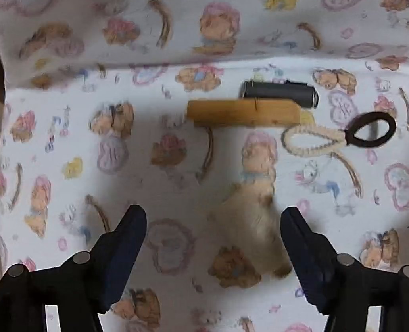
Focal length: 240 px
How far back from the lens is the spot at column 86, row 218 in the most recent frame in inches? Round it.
6 inches
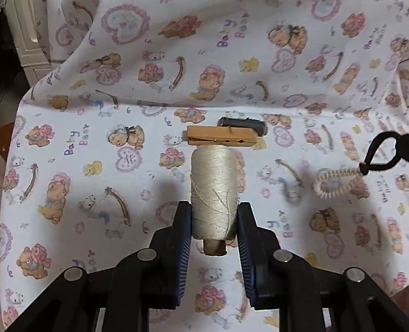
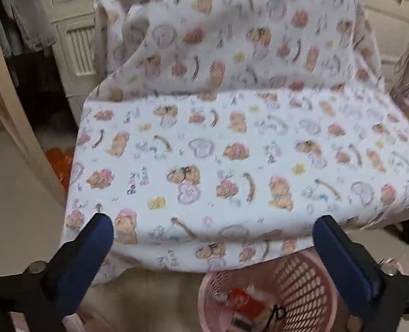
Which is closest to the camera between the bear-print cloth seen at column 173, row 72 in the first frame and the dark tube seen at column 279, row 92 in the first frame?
The dark tube
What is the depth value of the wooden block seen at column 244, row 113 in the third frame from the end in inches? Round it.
6 inches
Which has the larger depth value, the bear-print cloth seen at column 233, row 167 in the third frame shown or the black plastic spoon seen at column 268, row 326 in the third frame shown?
The black plastic spoon
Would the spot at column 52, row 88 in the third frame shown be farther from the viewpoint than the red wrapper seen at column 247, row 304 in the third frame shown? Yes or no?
Yes
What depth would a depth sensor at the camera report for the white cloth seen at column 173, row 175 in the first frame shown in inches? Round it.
6 inches
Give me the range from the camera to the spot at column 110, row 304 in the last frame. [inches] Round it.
21 inches
